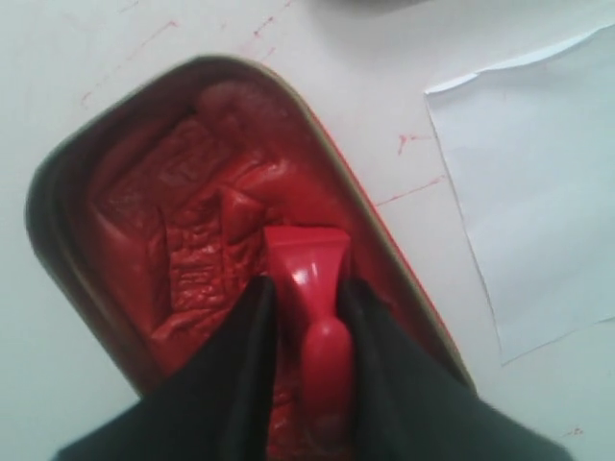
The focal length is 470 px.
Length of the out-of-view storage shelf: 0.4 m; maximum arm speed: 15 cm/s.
Input: Of the white paper @ <539, 181> and the open oval ink tin @ <67, 241>, which lies nearer to the camera?
Output: the open oval ink tin
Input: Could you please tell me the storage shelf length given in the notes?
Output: 0.4 m
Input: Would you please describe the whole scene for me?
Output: A bright red object is between two dark, blurry gripper fingers, above an open container with rounded corners and a red interior. The container rests on a white surface with scattered red marks. A piece of white paper lies to the right, and part of a greyish object shows at the top edge.
Input: Guess how far the table @ <412, 191> is from the lens.
Output: 0.183 meters
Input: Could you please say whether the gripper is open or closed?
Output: Closed around a red object
Input: From the camera's point of view, which is nearer: pixel <267, 327> or pixel <91, 225>?
Output: pixel <267, 327>
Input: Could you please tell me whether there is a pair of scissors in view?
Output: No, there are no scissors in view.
Input: How far is pixel <209, 61> located from the table @ <412, 191>?
Output: 0.088 meters
